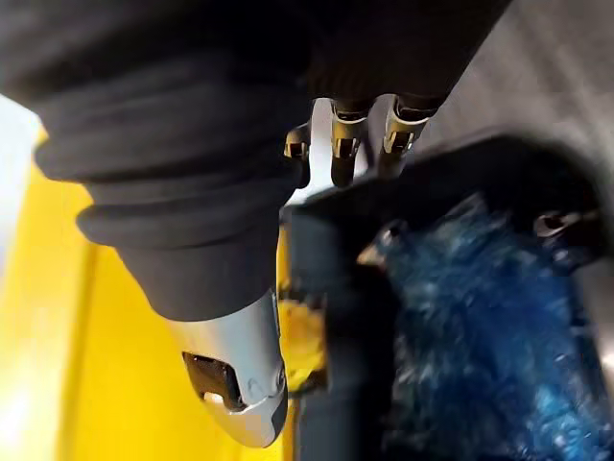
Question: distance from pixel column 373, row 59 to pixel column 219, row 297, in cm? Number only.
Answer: 6.3

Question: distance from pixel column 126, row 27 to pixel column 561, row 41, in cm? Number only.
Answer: 73.8

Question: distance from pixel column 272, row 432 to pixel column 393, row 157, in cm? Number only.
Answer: 13.8

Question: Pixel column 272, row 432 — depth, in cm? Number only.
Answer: 8.1

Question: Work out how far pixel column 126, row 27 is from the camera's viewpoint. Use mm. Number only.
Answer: 38

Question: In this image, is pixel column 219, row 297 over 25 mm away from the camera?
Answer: Yes

